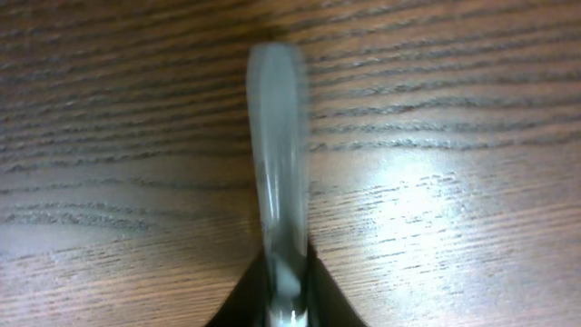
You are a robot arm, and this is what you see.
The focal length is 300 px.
**closest to cam between the spot at pixel [125, 283] and the spot at pixel [254, 40]? Answer in a sentence.**
In the comparison between the spot at pixel [125, 283] and the spot at pixel [254, 40], the closer to the camera is the spot at pixel [254, 40].

**What's the z-distance of the spot at pixel [322, 193] from the camera? Answer in a sentence.**
Along the camera's viewing axis, the spot at pixel [322, 193] is 0.086 meters out.

**How far is the spot at pixel [254, 40] to the spot at pixel [183, 191]? Answer in a sentence.**
As the crow flies, the spot at pixel [254, 40] to the spot at pixel [183, 191] is 0.046 meters.

